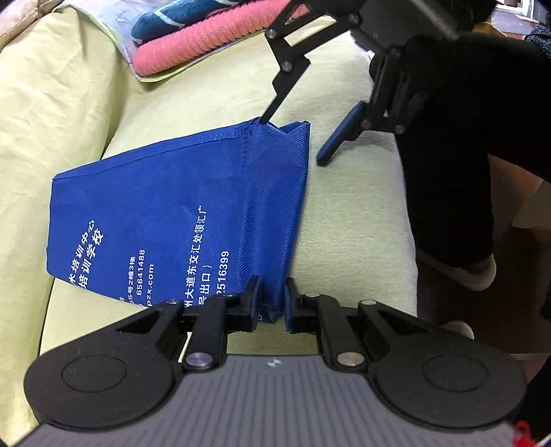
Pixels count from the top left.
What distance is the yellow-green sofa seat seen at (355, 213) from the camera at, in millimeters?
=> 173 mm
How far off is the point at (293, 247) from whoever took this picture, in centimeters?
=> 17.9 cm
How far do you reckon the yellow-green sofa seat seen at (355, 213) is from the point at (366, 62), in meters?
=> 0.226 m
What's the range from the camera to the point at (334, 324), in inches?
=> 3.0 in
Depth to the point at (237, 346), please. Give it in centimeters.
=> 16.4 cm
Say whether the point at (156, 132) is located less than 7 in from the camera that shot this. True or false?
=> false
